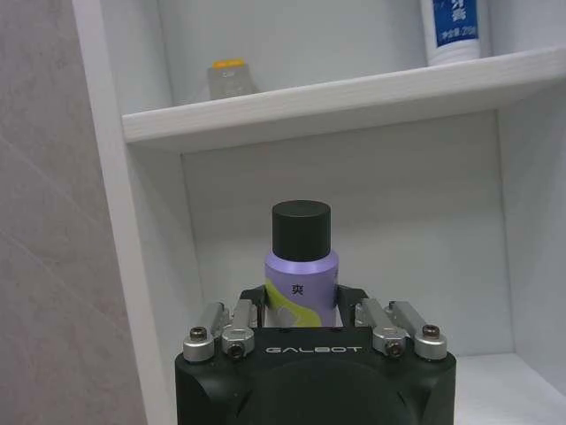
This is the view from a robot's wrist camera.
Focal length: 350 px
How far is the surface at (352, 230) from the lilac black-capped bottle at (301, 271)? 117 mm
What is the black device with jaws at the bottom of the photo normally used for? Gripping and picking up objects
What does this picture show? A black robotic gripper holds a purple bottle with a black cap in front of a white shelf unit, with a couple of other items on the shelf above.
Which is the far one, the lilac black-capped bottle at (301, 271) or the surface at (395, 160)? the surface at (395, 160)
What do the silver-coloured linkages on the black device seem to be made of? Metal
